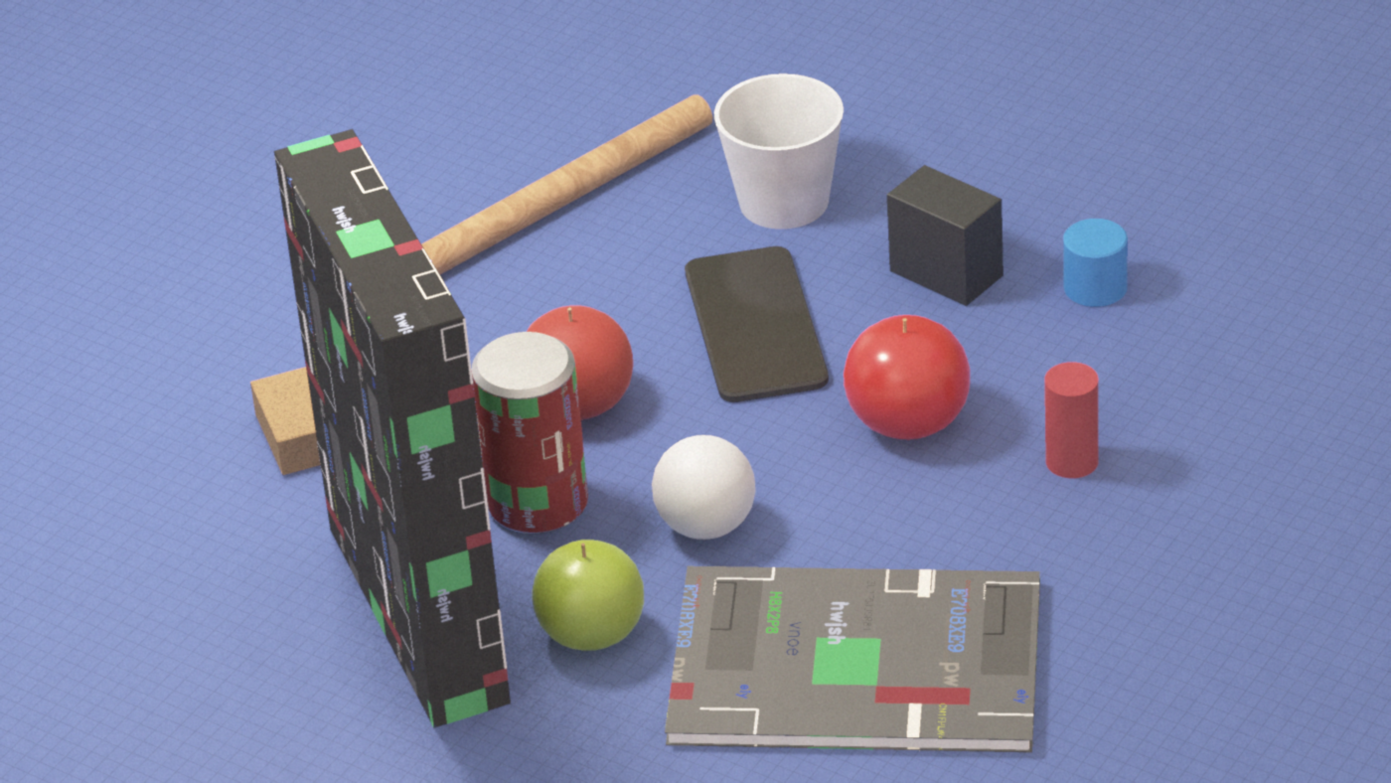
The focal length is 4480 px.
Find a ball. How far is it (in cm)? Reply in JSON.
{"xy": [703, 487], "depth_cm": 285.1}
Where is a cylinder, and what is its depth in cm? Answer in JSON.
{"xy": [1095, 262], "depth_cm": 303.1}
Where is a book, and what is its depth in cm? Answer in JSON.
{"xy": [855, 659], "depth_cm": 278.4}
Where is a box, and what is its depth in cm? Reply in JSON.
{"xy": [945, 234], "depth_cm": 303.8}
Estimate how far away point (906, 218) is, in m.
3.056
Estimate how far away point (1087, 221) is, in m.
3.058
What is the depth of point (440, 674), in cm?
274.9
